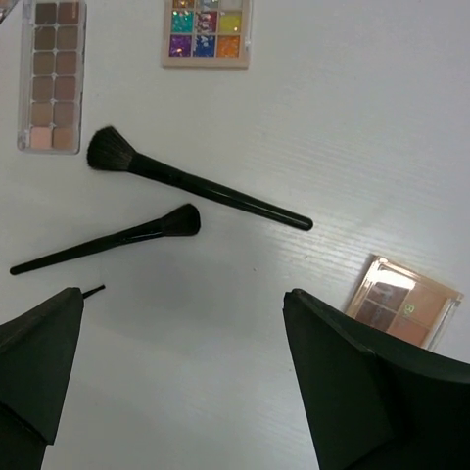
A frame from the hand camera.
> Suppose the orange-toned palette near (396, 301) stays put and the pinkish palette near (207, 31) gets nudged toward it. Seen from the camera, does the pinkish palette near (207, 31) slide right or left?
Right.
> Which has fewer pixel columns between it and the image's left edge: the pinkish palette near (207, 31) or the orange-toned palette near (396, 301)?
The pinkish palette.
